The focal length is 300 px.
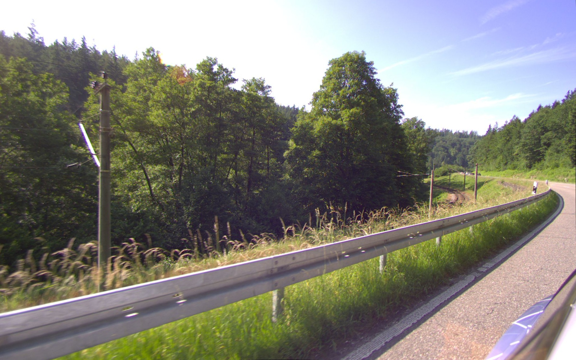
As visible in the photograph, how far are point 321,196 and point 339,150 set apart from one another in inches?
350

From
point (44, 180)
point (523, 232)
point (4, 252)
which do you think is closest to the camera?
point (523, 232)

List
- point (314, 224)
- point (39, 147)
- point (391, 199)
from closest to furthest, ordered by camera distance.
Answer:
point (39, 147)
point (314, 224)
point (391, 199)

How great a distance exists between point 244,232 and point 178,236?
6.91 metres

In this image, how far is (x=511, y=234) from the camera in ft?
24.0

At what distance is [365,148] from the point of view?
3889cm

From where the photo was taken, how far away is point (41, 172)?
66.6 feet

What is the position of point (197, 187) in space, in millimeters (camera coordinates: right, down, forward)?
(-8030, 922, 27603)

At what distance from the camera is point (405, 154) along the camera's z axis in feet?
183

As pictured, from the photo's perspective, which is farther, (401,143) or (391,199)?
(401,143)

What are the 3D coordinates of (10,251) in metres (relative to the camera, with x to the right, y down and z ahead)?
(-15.38, 4.07, 16.70)

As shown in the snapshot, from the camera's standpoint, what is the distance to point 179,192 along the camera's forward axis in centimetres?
2832

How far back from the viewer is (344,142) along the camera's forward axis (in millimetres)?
41443

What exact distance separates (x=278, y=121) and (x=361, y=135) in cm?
1559

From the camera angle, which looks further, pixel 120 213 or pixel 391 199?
pixel 391 199

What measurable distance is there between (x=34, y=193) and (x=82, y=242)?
5.05 meters

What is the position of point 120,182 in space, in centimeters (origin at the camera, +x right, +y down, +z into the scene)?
(-1932, 68, 3525)

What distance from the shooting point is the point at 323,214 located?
3989 centimetres

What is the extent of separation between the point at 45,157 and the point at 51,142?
4.41 ft

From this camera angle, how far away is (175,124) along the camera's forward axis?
107 ft

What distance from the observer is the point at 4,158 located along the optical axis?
2297cm

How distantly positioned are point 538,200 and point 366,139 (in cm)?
3336

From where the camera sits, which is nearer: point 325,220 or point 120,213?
point 120,213
